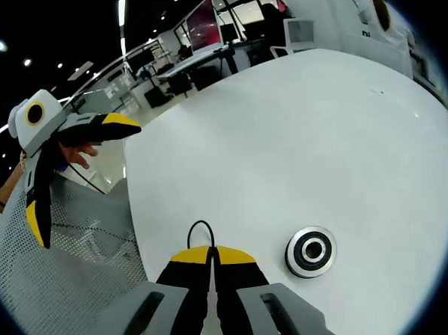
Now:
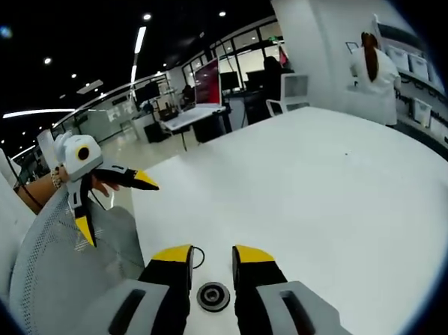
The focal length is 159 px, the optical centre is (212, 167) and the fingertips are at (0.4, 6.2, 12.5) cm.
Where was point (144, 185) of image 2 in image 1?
[120, 131]
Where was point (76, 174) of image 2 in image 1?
[32, 145]
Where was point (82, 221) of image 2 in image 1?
[31, 209]
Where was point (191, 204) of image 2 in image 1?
[198, 156]
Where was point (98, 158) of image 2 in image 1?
[58, 116]
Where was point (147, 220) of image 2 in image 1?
[142, 185]
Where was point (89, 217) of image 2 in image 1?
[45, 200]
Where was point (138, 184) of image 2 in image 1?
[111, 132]
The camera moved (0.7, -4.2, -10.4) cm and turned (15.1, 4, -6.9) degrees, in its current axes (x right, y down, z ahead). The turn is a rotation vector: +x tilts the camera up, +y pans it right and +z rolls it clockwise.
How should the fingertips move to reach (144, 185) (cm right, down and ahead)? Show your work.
Same point in image 1: (120, 131)
Lens distortion: too large to triangulate
Depth by eye ≈ 25.3 cm
Right of the camera ≈ -11.8 cm
Down from the camera ≈ 3.2 cm
Offset = (right, down, depth) - fingertips = (-11.8, 3.2, 25.3) - (0.4, 6.2, 12.5) = (-12.2, -3.0, 12.8) cm
Between the fingers? no
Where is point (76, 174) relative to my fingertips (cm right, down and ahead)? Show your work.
Same point in image 1: (32, 145)
Lens distortion: too large to triangulate
Depth by eye ≈ 19.3 cm
Right of the camera ≈ -22.8 cm
Down from the camera ≈ 1.2 cm
Offset = (right, down, depth) - fingertips = (-22.8, 1.2, 19.3) - (0.4, 6.2, 12.5) = (-23.2, -5.0, 6.8) cm
Between the fingers? no
